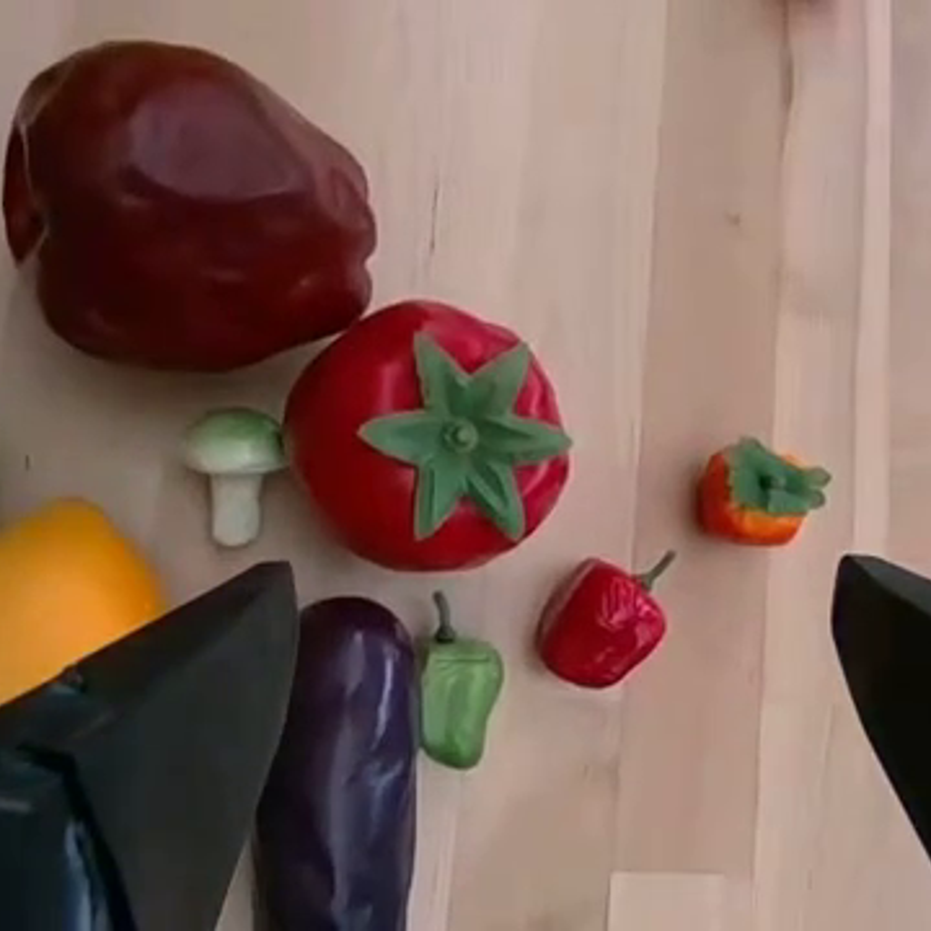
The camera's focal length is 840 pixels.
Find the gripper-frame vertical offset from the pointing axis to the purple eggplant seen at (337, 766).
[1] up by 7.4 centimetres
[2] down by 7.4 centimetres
2
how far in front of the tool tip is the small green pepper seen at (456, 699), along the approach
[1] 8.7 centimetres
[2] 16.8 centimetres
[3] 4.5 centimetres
1
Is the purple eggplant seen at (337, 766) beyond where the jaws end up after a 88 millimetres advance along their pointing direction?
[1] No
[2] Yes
1
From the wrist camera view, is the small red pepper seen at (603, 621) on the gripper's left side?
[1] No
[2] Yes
1
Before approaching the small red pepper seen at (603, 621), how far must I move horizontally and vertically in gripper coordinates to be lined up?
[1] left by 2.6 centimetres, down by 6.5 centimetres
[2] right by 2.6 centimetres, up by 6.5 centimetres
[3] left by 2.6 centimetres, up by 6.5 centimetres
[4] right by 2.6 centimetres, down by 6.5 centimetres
4
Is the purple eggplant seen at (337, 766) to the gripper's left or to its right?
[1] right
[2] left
2
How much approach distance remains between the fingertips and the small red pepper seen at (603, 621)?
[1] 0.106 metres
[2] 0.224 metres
1
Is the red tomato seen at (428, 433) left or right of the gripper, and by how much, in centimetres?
Left by 2.0 centimetres.
